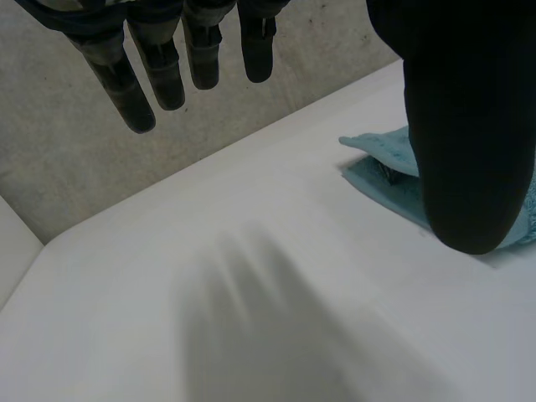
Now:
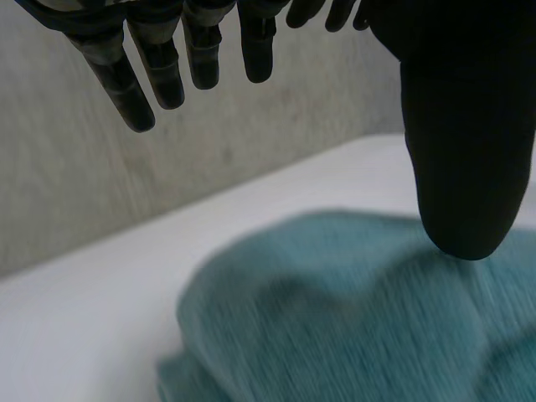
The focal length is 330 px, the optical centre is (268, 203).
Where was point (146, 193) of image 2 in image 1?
[298, 82]
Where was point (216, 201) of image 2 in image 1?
[359, 84]
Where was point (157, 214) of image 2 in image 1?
[307, 102]
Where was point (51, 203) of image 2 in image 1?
[230, 95]
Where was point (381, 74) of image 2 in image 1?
out of view
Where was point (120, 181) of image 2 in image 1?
[277, 73]
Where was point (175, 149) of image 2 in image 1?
[319, 39]
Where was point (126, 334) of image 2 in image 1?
[329, 161]
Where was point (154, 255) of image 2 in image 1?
[321, 124]
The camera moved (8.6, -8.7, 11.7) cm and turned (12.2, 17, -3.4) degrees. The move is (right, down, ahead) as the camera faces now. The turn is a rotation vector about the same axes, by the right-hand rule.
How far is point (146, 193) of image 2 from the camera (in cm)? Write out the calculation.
In image 1: (298, 82)
Lens distortion: small
Corrected for the turn = (298, 82) rotated by (-12.2, -17, 3.4) degrees = (205, 155)
Shift in x = 205 − 146 = 59 px
Pixels from centre = 205 − 268 = -63 px
Depth = (focal length × move right − pixels from centre × move ahead) / shift = (330 × 8.6 − (-63) × 11.7) / 59 = (2838 − (-737.1)) / 59 = 3575.1 / 59 = 60.6 cm
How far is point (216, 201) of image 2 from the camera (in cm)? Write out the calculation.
In image 1: (359, 84)
Lens distortion: small
Corrected for the turn = (359, 84) rotated by (-12.2, -17, 3.4) degrees = (261, 164)
Shift in x = 261 − 216 = 45 px
Pixels from centre = 261 − 268 = -7 px
Depth = (focal length × move right − pixels from centre × move ahead) / shift = (330 × 8.6 − (-7) × 11.7) / 45 = (2838 − (-81.9)) / 45 = 2919.9 / 45 = 64.9 cm
